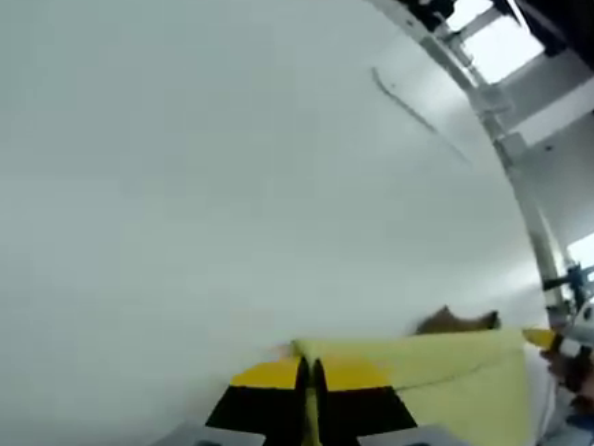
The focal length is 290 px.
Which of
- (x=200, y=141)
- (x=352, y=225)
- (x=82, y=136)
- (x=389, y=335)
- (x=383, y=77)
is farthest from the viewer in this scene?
(x=383, y=77)

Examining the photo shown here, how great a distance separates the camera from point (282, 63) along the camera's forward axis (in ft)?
0.712

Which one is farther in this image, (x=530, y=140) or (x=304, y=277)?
(x=530, y=140)

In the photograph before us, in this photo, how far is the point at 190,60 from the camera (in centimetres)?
15.8

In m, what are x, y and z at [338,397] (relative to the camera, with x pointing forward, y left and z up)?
(0.078, -0.013, -0.054)

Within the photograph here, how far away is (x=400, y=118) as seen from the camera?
318 millimetres

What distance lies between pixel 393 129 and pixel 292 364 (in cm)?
26.6

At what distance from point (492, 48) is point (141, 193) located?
7.546 meters

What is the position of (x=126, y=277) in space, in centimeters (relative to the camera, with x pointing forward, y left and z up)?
(9.4, 6.4, -2.0)

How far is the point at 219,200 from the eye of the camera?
0.434 feet

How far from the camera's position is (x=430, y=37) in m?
1.903

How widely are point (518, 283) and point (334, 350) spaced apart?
47.9 cm

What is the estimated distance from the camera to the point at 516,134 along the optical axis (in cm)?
278.6

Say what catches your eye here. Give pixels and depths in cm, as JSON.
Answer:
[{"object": "yellow garment", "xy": [460, 372], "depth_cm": 16.9}]

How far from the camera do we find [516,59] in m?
4.087

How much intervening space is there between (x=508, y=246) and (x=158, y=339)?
1.849 feet

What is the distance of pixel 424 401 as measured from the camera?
14.2 cm

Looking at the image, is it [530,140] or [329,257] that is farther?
[530,140]
